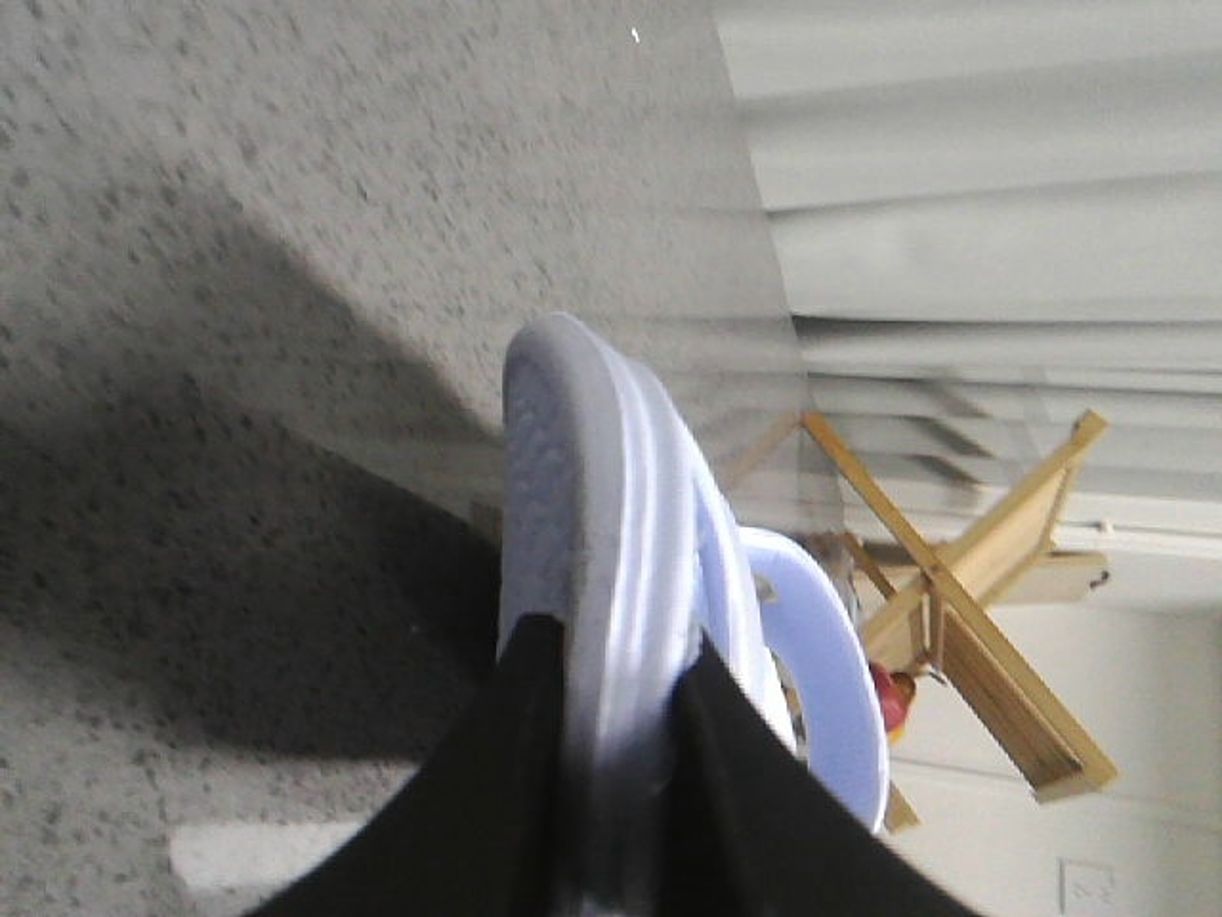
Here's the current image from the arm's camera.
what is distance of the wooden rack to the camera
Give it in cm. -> 91.0 centimetres, roughly.
